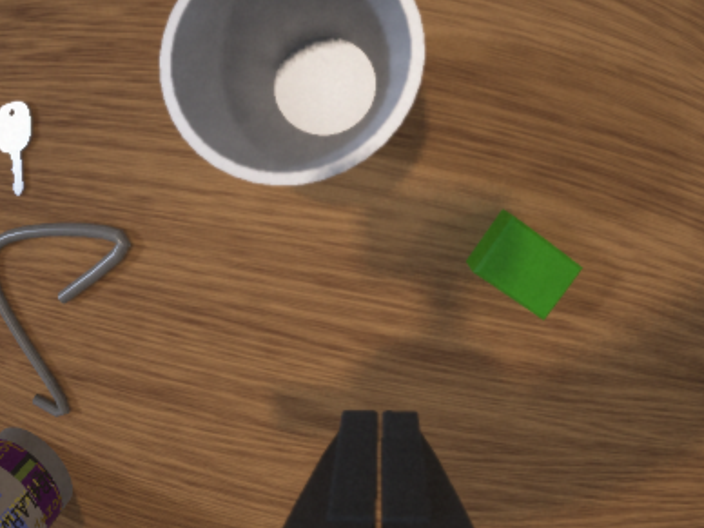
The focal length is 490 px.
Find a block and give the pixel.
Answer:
(523, 265)

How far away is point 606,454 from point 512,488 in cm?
5.7

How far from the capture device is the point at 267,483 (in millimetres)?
244

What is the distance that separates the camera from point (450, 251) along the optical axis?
0.676 feet

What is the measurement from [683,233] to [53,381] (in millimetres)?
337

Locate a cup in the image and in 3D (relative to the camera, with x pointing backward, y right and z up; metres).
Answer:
(291, 57), at (-0.186, -0.025, 0.084)

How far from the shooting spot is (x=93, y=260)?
21.7 centimetres

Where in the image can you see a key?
(15, 136)

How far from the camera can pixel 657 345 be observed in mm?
210

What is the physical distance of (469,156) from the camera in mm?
195

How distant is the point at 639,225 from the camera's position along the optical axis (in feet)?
0.644

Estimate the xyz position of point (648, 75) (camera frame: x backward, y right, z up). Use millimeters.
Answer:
(-179, 129, 88)

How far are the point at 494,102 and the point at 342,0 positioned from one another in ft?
0.262

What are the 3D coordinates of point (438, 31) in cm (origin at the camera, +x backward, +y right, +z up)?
(-18.3, 3.4, 9.6)

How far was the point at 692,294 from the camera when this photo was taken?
0.202 metres

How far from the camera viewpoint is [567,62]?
0.181 m
